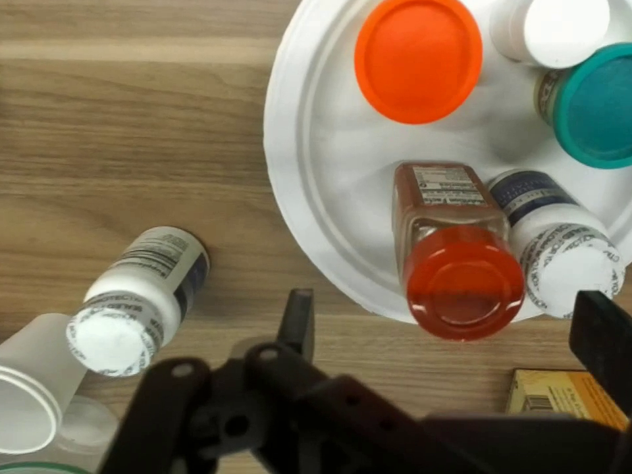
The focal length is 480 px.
Tell me how wide the red cap @ <464, 277> is.
Answer: 0.042 metres
Identify the one closer to the camera: the red cap @ <464, 277> or the plate.
Answer: the red cap
Measure the plate @ <335, 147> to the red cap @ <464, 277>, straight line.
Answer: 0.120 metres
